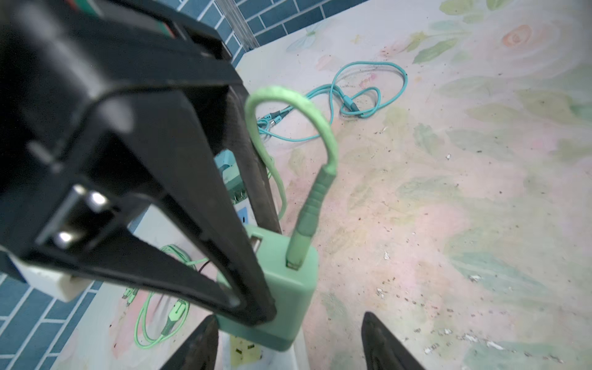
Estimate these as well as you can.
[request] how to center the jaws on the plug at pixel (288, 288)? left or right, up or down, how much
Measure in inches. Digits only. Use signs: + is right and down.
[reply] +0.0, -1.0
